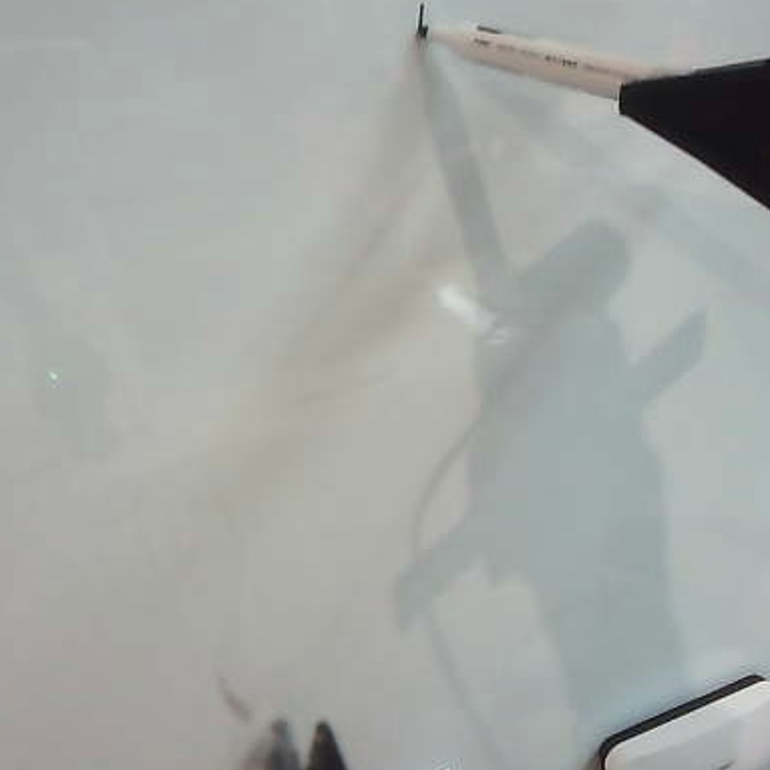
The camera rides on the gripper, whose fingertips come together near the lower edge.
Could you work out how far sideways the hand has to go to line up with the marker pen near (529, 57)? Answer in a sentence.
For the fingers to line up with the marker pen near (529, 57), the hand should shift 6.5cm right.
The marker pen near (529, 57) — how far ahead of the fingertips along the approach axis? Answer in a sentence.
For the fingertips to be even with the marker pen near (529, 57), the arm must advance 32.9cm.
